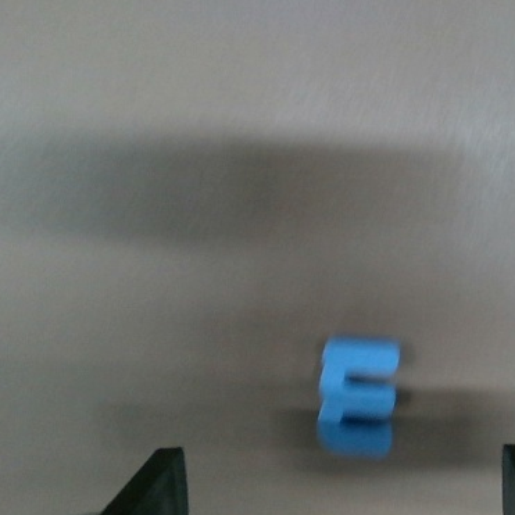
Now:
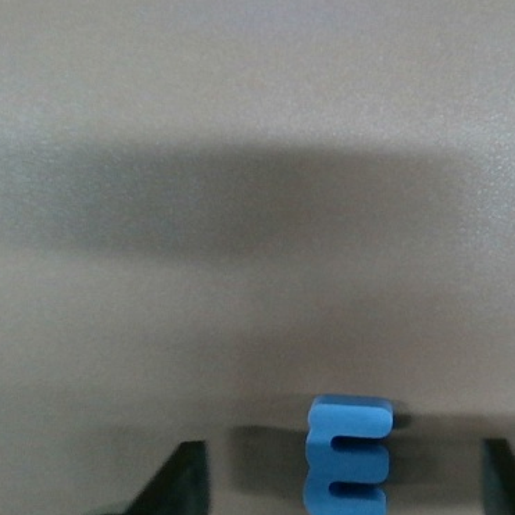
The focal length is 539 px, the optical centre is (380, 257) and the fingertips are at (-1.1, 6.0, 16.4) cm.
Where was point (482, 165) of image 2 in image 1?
[484, 160]
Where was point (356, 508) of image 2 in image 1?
[364, 440]
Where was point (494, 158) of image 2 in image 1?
[496, 153]
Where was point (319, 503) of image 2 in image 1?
[332, 434]
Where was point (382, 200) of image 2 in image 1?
[386, 192]
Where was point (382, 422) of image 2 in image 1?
[390, 362]
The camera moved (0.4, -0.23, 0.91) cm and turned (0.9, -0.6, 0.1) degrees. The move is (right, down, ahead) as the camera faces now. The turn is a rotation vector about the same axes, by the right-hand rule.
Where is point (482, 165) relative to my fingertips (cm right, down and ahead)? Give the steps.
Same point in image 1: (484, 160)
Lens distortion: small
Without the rotation = (484, 160) rotated by (-0.9, 0.6, -0.1) degrees = (489, 168)
Shift in x = 489 - 482 = 7 px, too small to triangulate
Estimated depth ~ 14.7 cm
Right of the camera = (x - centre x) * depth / focal length = (482 - 380) * 14.7 / 539 = 2.8 cm
Down from the camera = (y - centre y) * depth / focal length = (165 - 257) * 14.7 / 539 = -2.5 cm
From the fingertips = (right, down, depth) - fingertips = (2.8, -2.5, 14.7) - (-1.1, 6.0, 16.4) = (3.9, -8.5, -1.7) cm
Would closing now pinch that exact spot? no
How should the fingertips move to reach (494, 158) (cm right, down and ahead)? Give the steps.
Same point in image 1: (496, 153)
Lens distortion: small
Without the rotation = (496, 153) rotated by (-0.9, 0.6, -0.1) degrees = (501, 161)
Shift in x = 501 - 494 = 7 px, too small to triangulate
Estimated depth ~ 14.7 cm
Right of the camera = (x - centre x) * depth / focal length = (494 - 380) * 14.7 / 539 = 3.1 cm
Down from the camera = (y - centre y) * depth / focal length = (158 - 257) * 14.7 / 539 = -2.7 cm
From the fingertips = (right, down, depth) - fingertips = (3.1, -2.7, 14.7) - (-1.1, 6.0, 16.4) = (4.2, -8.7, -1.7) cm
Would closing now pinch that exact spot? no
